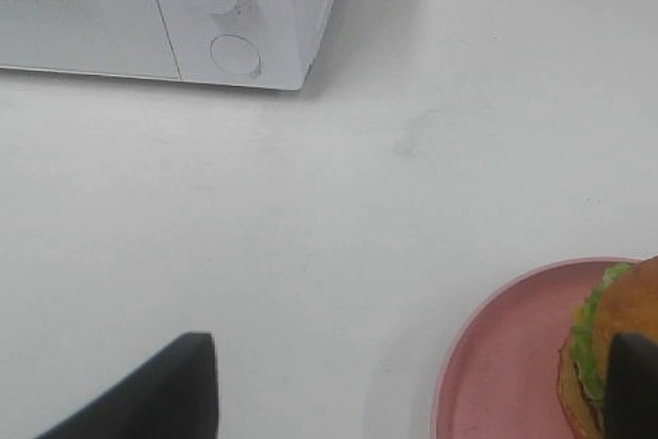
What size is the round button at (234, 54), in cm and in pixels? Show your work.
Real size ≈ 3.5 cm
Edge pixels: (211, 52), (260, 57)
Size in the image = √((260 − 211)² + (57 − 52)²) = 49 px
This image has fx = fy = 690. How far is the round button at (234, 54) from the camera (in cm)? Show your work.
Depth = focal length × real size / size in the image = 690 × 3.5 / 49 = 49.3 cm
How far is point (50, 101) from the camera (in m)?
0.531
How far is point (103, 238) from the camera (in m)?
0.441
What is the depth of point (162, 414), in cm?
9.3
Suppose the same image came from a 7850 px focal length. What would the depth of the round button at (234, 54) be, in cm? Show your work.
Depth = focal length × real size / size in the image = 7850 × 3.5 / 49 = 560.7 cm
